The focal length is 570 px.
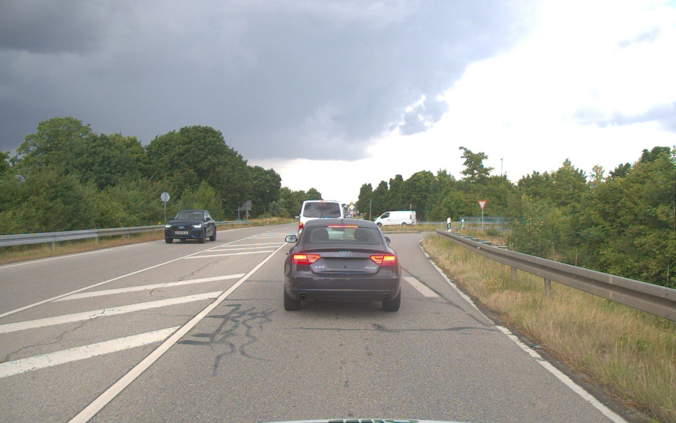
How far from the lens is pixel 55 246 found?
23183 millimetres

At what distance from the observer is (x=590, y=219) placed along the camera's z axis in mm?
28874

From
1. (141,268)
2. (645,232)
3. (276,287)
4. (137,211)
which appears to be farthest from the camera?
(137,211)

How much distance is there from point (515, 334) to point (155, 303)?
574cm

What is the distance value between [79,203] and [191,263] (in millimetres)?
11199

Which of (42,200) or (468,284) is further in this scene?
(42,200)

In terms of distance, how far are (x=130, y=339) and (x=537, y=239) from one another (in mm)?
33715

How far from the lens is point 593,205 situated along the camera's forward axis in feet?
99.9

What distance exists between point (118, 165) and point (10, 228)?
4461 cm

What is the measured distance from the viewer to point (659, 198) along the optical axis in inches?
969

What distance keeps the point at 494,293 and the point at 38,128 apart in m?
78.8

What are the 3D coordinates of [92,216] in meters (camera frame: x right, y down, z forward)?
(-11.83, 0.36, 26.80)

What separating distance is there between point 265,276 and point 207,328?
239 inches

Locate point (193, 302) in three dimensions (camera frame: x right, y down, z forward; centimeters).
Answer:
(-254, 151, 959)

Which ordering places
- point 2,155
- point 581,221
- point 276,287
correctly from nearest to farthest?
point 276,287
point 581,221
point 2,155

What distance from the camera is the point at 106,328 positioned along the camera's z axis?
743 centimetres

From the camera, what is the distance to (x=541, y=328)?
6984 mm

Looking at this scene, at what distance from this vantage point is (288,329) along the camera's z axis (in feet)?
25.2

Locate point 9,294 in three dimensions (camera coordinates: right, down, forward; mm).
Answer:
(-6072, 1493, 10338)

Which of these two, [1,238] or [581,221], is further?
[581,221]

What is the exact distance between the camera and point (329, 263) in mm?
7749

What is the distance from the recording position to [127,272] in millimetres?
14200

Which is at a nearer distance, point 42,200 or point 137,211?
point 42,200
